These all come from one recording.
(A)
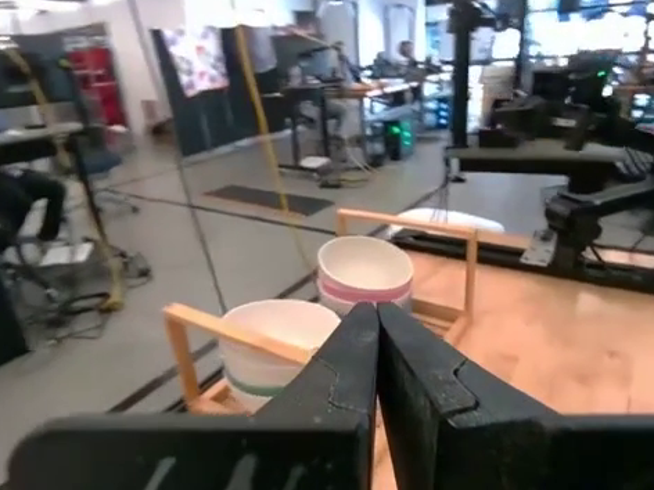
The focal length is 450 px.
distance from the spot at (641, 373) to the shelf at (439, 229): 0.34m
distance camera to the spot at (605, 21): 3.47m
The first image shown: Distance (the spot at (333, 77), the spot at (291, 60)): 0.45m
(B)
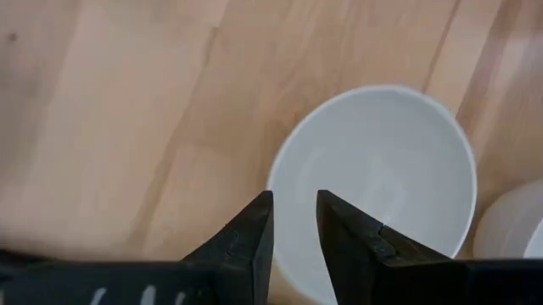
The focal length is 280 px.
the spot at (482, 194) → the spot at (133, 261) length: 0.34m
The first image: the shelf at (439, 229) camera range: 0.71m
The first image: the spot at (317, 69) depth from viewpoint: 4.33m
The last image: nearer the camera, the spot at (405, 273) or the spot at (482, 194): the spot at (405, 273)
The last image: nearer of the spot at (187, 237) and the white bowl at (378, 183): the spot at (187, 237)
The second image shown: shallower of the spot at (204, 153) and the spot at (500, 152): the spot at (204, 153)
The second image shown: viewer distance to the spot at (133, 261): 0.21m
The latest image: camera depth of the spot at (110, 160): 0.20m
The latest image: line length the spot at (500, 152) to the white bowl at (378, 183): 0.14m
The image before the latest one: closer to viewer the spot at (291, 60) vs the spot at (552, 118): the spot at (552, 118)
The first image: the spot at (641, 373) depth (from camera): 0.60m
